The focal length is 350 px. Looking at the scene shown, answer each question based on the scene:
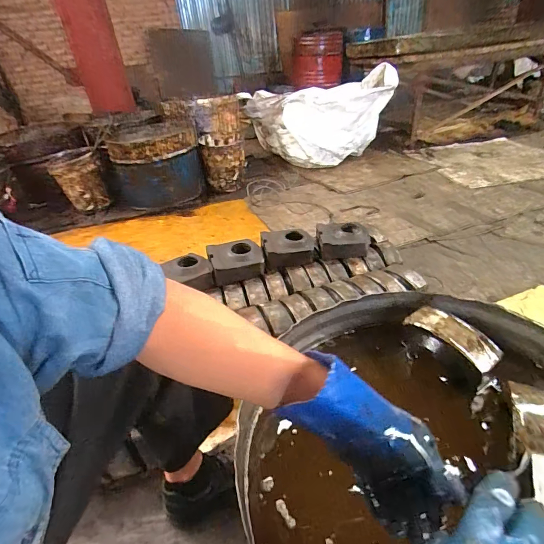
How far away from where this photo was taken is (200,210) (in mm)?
2384

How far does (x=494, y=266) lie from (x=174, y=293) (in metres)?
1.603

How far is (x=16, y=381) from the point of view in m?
0.233

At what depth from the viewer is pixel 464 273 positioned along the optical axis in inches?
60.27

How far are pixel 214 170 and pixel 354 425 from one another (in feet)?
8.012

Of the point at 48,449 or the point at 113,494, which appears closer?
the point at 48,449

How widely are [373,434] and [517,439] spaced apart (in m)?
0.271

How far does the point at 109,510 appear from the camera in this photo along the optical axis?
80.7cm

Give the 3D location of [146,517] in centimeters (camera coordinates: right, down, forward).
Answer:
(-28.2, 55.2, 78.1)

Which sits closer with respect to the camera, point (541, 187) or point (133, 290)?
point (133, 290)

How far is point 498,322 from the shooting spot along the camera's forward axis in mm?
653

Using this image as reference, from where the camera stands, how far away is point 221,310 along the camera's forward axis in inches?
14.50

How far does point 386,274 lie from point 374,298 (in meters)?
0.517

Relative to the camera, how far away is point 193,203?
7.955ft

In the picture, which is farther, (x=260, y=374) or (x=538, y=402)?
(x=538, y=402)

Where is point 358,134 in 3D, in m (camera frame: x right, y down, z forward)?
(0.672, -1.065, 2.709)

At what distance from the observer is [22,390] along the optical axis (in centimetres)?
23.8

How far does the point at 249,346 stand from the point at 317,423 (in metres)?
0.101

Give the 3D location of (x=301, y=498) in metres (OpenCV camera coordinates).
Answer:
(0.042, 0.317, 0.484)

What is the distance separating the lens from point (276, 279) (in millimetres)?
1253

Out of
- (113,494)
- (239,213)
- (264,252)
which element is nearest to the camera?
(113,494)

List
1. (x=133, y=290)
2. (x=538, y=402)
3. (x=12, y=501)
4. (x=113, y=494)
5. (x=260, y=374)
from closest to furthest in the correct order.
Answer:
(x=12, y=501)
(x=133, y=290)
(x=260, y=374)
(x=538, y=402)
(x=113, y=494)

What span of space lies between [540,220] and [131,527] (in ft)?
7.212
